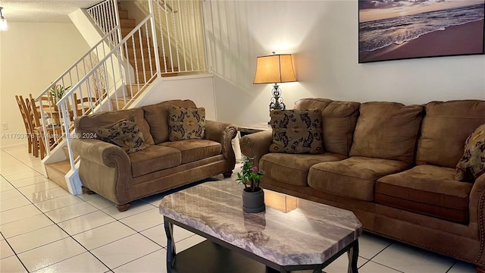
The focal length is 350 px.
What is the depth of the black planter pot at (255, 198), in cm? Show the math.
Edge pixels: (256, 188), (256, 213)
True size ≈ 13.8 cm
Size in the image = 213 − 188 = 25 px
Distance from the camera = focal length × true size ÷ size in the image = 350 × 13.8 ÷ 25 = 193.2 cm
